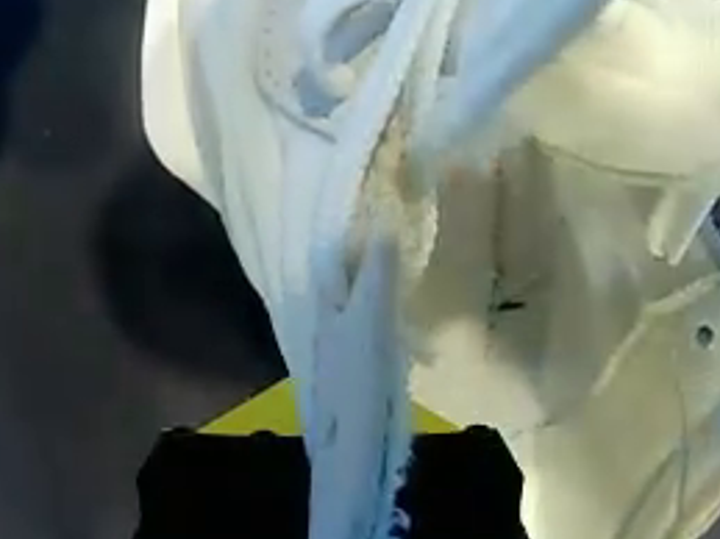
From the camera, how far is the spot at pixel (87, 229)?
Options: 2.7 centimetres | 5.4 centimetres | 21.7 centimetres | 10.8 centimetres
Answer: 21.7 centimetres
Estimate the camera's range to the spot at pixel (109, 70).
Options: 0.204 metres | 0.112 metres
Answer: 0.204 metres
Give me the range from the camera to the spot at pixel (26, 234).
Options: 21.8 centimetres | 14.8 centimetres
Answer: 21.8 centimetres
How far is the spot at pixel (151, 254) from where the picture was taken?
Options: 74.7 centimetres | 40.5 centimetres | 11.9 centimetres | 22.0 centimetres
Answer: 22.0 centimetres
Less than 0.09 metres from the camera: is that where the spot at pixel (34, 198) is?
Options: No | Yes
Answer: No
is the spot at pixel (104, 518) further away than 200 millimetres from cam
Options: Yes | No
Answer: Yes
